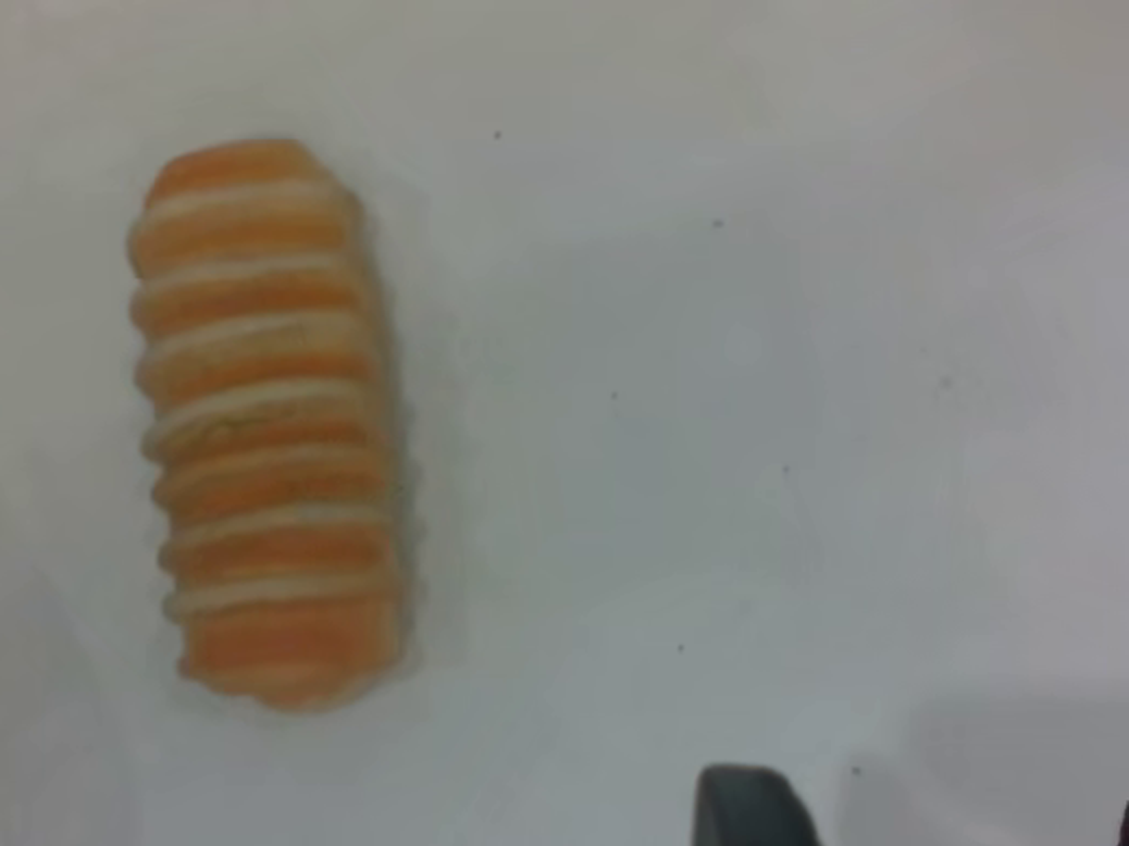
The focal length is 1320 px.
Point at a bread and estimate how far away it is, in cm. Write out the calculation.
Location: (255, 305)
Edge pixels: (239, 142), (294, 709)
Apparent size = √((294 - 239)² + (709 - 142)²) = 570 px
True size ≈ 14.7 cm
Distance = focal length × true size / apparent size = 1320 × 14.7 / 570 = 34.0 cm
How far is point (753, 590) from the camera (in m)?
0.312
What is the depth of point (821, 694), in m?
0.303
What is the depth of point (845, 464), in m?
0.312
